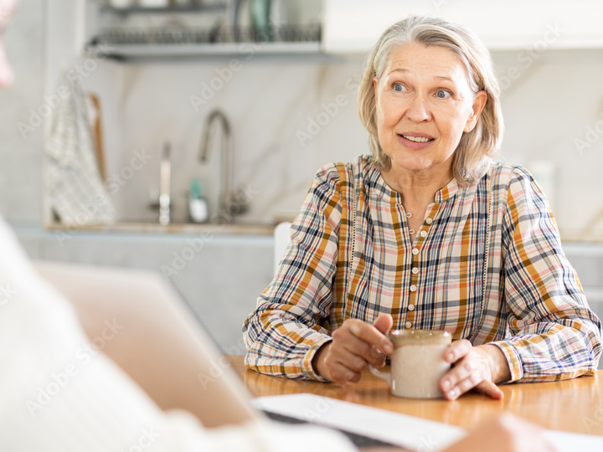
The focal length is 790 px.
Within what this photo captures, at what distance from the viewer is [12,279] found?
1.28 feet

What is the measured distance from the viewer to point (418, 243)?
4.80 ft

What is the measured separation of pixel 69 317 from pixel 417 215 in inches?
44.8

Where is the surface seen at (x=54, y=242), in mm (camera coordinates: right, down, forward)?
(-981, 65, 3124)

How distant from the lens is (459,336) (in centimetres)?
141

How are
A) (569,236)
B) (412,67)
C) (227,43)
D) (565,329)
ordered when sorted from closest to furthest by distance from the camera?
(565,329)
(412,67)
(569,236)
(227,43)

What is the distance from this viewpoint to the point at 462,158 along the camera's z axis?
1.50 metres

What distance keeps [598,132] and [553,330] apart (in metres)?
2.23

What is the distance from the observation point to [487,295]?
1424 mm

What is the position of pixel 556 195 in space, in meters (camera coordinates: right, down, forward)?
(1.04, -0.12, 3.26)

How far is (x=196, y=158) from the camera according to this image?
357 centimetres

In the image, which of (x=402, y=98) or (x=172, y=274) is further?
(x=172, y=274)

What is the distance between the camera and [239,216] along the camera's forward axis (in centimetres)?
350

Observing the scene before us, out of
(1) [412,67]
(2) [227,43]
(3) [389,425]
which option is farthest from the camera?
(2) [227,43]

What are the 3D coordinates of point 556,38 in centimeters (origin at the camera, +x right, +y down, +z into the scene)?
(92, -67, 289)

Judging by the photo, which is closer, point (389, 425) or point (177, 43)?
point (389, 425)

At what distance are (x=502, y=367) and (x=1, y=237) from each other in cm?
86

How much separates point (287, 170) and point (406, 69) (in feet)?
6.80

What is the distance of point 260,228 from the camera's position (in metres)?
2.93

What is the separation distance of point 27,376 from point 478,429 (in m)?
0.34

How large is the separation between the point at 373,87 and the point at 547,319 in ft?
1.90

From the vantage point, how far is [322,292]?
1428mm

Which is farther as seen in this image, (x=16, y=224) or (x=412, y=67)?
(x=16, y=224)
